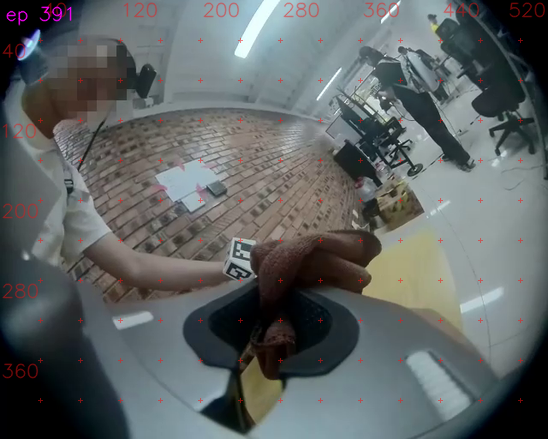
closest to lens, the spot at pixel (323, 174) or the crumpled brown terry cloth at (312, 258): The crumpled brown terry cloth at (312, 258).
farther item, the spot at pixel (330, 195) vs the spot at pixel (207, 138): The spot at pixel (330, 195).
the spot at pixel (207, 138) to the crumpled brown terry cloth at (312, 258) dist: 1.14 meters.
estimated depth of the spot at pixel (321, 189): 1.27 meters.
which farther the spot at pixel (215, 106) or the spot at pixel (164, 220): The spot at pixel (215, 106).
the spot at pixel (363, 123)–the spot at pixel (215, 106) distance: 2.28 meters.
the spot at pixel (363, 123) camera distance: 1.67 meters.
